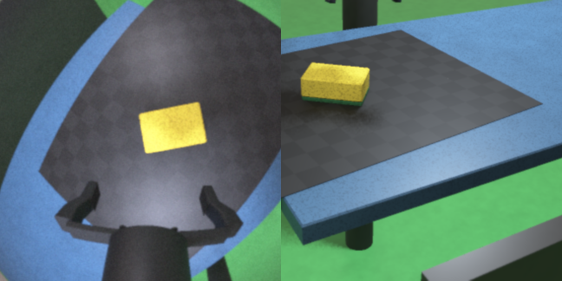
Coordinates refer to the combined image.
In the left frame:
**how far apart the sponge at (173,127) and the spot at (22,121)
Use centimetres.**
The distance is about 69.4 centimetres.

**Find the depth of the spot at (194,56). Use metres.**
Around 0.267 metres.

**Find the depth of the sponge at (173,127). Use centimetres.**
24.6 centimetres from the camera.

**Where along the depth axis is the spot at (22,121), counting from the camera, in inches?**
Somewhere near 24.8 inches.

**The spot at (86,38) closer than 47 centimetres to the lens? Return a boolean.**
False

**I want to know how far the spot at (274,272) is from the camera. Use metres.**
That's 0.911 metres.

